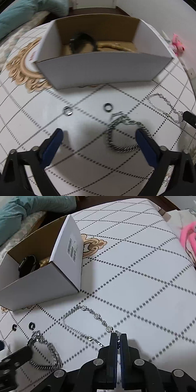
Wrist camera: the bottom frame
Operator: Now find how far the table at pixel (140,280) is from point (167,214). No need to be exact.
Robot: about 37 cm
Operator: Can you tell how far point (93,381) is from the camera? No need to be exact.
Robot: about 6 cm
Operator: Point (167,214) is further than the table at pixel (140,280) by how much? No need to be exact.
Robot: about 18 cm
